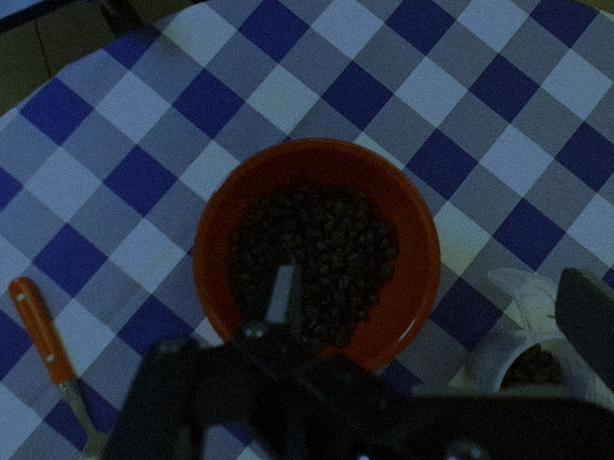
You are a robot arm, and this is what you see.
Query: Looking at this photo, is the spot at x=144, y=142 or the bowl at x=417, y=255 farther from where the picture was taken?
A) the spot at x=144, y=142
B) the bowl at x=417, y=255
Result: A)
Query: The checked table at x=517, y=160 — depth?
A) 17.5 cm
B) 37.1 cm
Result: B)
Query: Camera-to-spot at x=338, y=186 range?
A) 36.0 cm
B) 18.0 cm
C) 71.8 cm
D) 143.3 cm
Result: A)
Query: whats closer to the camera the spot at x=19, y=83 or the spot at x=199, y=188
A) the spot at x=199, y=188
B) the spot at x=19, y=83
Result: A)
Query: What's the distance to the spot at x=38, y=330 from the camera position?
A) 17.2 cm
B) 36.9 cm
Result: B)
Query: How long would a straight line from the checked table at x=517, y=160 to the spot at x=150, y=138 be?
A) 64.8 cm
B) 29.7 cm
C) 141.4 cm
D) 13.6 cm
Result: B)
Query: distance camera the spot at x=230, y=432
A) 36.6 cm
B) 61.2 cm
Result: A)
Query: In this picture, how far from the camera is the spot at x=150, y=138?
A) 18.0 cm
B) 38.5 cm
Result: B)
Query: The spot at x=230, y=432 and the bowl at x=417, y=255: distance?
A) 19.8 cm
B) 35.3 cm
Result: A)
